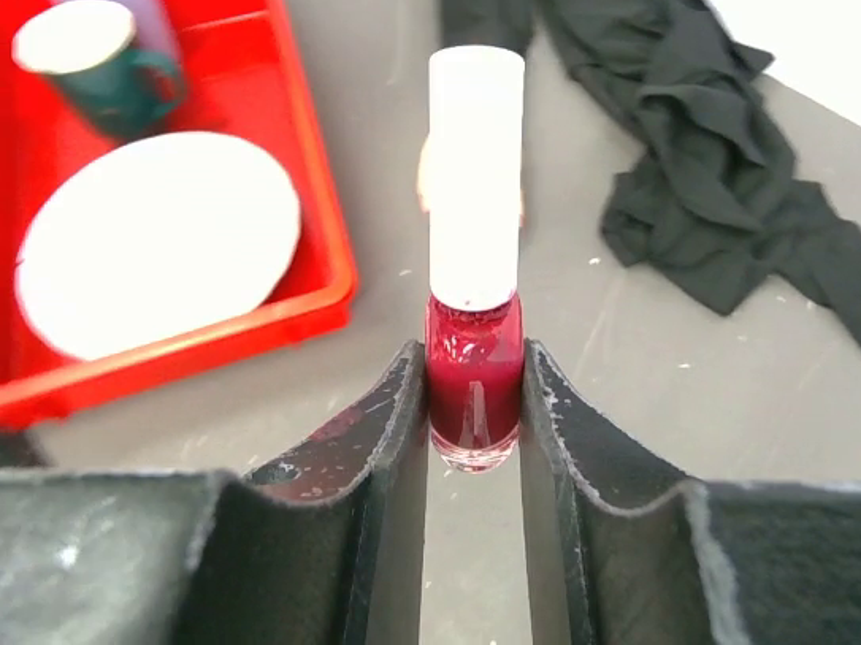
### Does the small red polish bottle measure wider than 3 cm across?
No

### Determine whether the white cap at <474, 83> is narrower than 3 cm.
Yes

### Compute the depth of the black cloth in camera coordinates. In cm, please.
Roughly 48.3 cm

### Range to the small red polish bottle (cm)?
Roughly 11.9 cm

